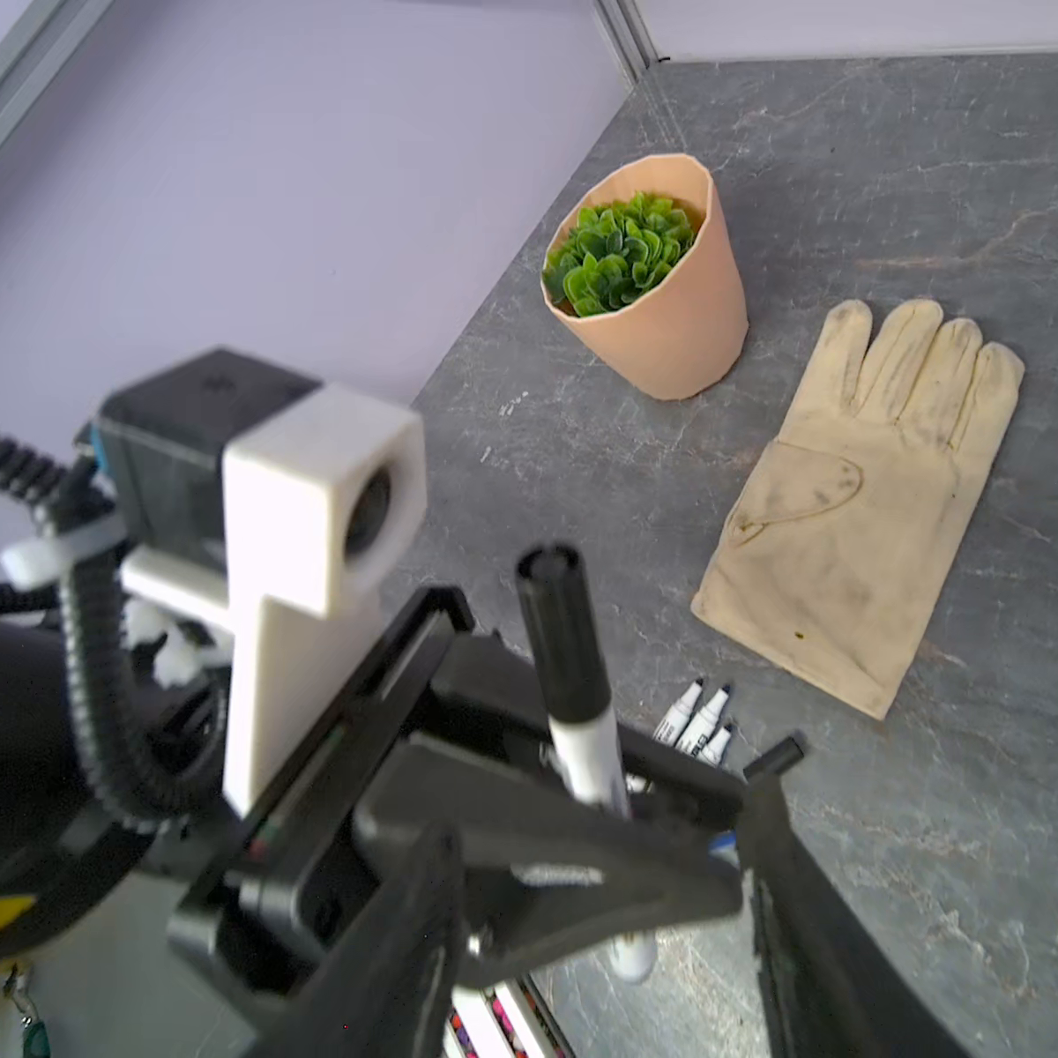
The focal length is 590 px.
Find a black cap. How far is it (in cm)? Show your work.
Pixel: (556, 607)
Endpoints: (542, 545), (581, 722)
Apparent size = sqrt((581 - 542)**2 + (722 - 545)**2) = 181 px
Real size ~ 3.4 cm
Depth = focal length * real size / apparent size = 590 * 3.4 / 181 = 11.1 cm
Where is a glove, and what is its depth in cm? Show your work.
Pixel: (845, 526)
Endpoints: (783, 666), (943, 323)
Apparent size = sqrt((943 - 783)**2 + (666 - 323)**2) = 378 px
Real size ~ 23.4 cm
Depth = focal length * real size / apparent size = 590 * 23.4 / 378 = 36.5 cm
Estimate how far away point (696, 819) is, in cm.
14.6
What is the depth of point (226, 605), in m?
0.11
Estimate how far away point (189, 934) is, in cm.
11.2
